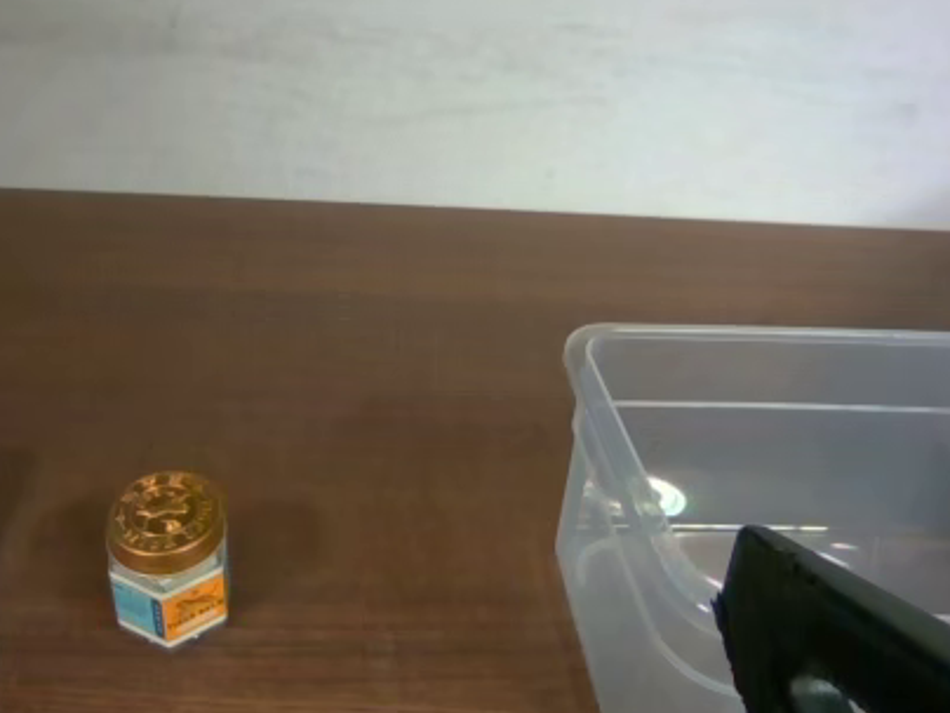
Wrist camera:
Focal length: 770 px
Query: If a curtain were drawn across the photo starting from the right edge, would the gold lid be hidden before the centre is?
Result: no
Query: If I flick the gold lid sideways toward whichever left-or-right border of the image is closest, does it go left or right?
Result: left
